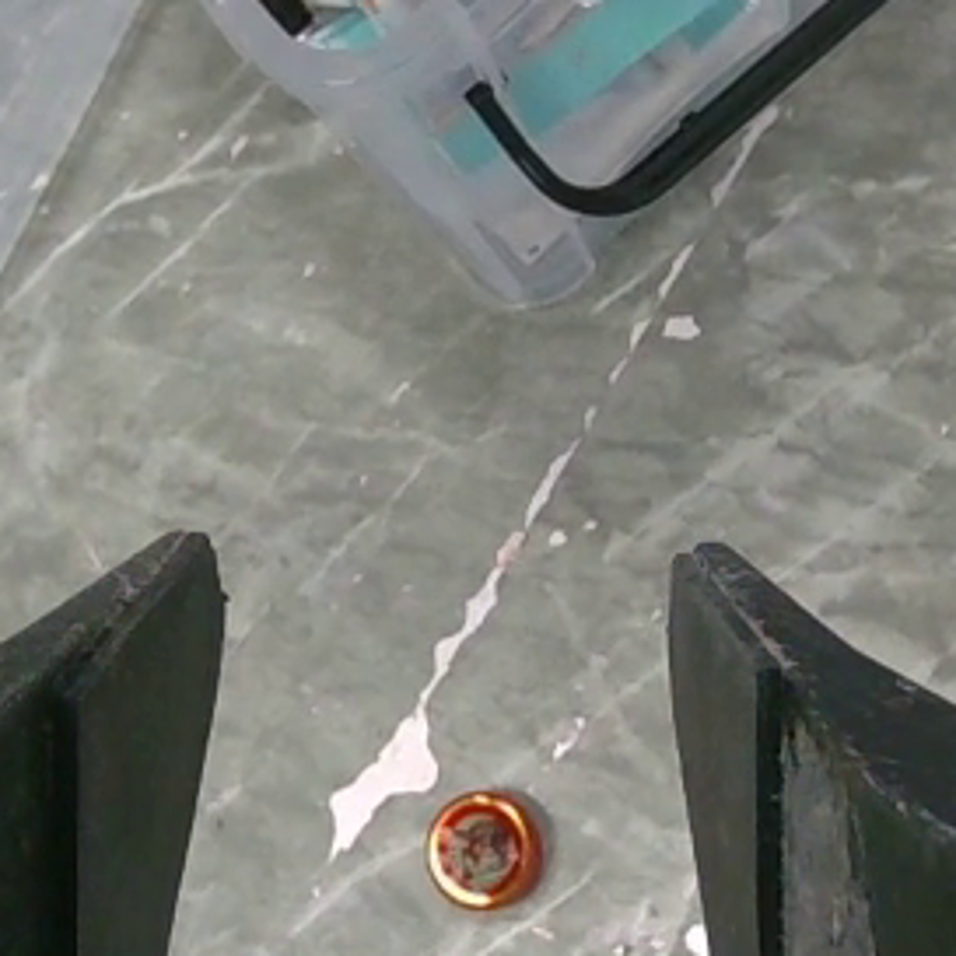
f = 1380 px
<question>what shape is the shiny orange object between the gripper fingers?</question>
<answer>Round, like a short disc</answer>
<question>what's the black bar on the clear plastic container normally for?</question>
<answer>It looks like a handle, for lifting and carrying the container.</answer>
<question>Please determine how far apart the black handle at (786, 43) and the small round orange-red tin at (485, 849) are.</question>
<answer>roughly 0.185 m</answer>
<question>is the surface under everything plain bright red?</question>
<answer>No, it's grey-green with pale, marble-like veins.</answer>
